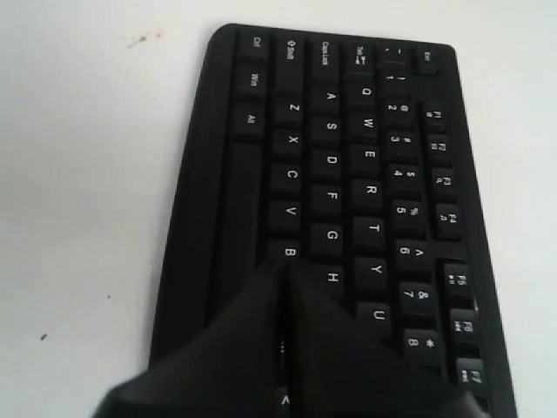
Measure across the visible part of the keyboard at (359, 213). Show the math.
Real size ≈ 14.6 cm
Endpoints: (178, 185), (485, 233)
Size in pixels = sqrt((485 - 178)^2 + (233 - 185)^2) = 311 px
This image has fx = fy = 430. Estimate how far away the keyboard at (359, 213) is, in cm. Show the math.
Depth = focal length * real size / size in pixels = 430 * 14.6 / 311 = 20.2 cm
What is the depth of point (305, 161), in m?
0.209
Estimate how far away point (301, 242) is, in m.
0.190
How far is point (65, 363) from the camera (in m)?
0.178
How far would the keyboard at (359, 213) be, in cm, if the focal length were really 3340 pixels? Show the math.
Depth = focal length * real size / size in pixels = 3340 * 14.6 / 311 = 156.8 cm
